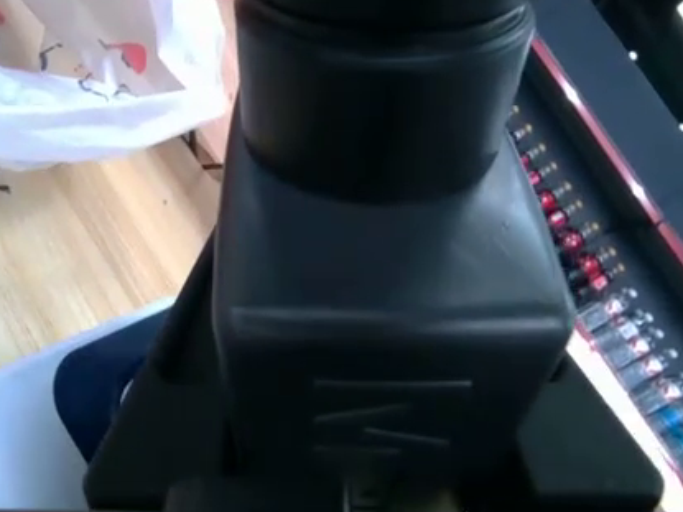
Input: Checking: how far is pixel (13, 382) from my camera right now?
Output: Its depth is about 3.5 in.
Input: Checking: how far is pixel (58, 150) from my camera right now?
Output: Its depth is about 6.2 in.
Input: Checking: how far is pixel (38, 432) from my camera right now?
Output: Its depth is about 3.4 in.
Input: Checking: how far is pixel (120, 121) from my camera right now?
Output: Its depth is about 7.1 in.
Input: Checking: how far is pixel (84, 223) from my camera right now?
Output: Its depth is about 9.3 in.
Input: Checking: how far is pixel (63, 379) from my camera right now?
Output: Its depth is about 3.8 in.
